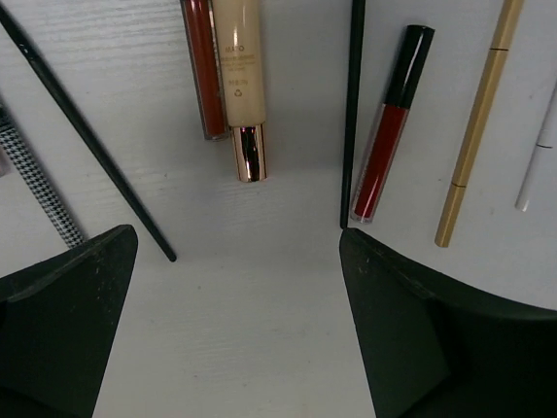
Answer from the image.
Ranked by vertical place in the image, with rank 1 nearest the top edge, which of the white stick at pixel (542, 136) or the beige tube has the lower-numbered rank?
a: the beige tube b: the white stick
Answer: a
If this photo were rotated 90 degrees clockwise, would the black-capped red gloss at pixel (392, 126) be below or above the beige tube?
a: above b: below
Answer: b
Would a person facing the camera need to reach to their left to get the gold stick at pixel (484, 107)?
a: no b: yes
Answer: b
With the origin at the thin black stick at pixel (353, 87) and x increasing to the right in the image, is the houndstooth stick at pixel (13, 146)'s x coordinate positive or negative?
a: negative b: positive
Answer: a
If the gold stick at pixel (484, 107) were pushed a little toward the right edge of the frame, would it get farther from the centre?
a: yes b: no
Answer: a
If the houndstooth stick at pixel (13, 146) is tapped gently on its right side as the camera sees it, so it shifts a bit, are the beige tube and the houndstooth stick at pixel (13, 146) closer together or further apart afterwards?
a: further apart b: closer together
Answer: a
